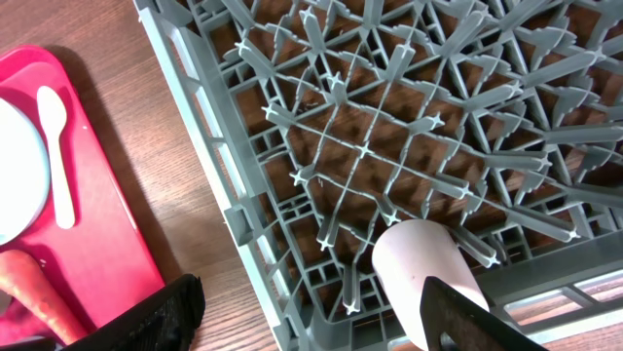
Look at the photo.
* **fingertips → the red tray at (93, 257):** 37.9 centimeters
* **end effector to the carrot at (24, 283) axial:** 19.6 centimeters
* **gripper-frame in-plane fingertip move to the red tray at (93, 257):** 25.5 centimeters left and 17.2 centimeters down
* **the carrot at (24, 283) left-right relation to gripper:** Left
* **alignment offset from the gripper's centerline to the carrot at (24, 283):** 32.0 centimeters left and 18.6 centimeters down
